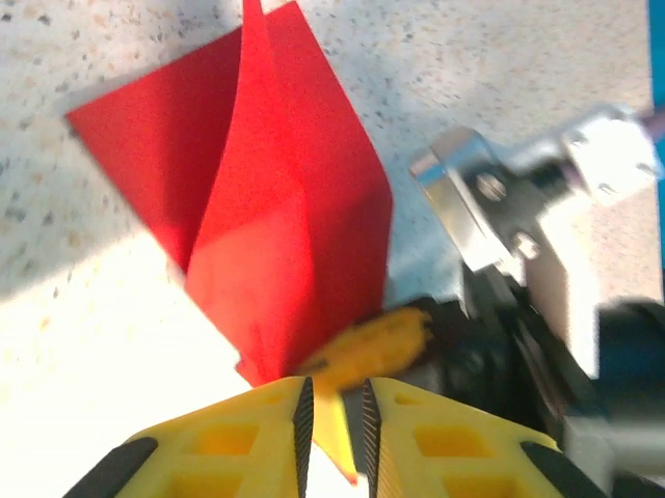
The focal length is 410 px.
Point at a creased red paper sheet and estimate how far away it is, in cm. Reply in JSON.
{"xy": [239, 150], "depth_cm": 13.9}
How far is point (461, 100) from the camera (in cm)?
22.2
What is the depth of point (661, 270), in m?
0.45
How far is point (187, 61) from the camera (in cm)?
13.6
